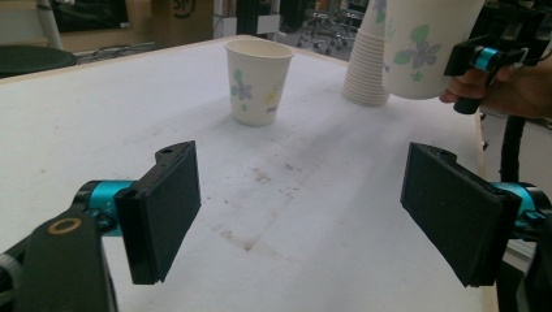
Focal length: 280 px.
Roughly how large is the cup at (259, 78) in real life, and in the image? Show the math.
Real size ≈ 10.1 cm
Edge pixels: (259, 39), (259, 125)
Size in pixels = 125 − 39 = 86 px
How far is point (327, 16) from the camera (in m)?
3.476
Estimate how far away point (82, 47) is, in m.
2.262
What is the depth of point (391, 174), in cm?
27.8
